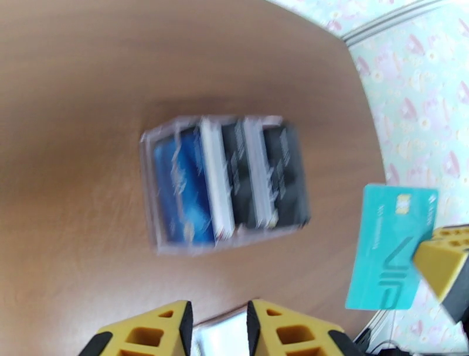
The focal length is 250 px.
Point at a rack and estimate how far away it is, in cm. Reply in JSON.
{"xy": [225, 185], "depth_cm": 18.3}
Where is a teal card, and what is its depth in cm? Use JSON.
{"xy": [390, 246], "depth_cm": 11.6}
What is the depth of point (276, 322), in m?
0.069
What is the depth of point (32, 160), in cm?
15.9
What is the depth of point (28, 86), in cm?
15.9
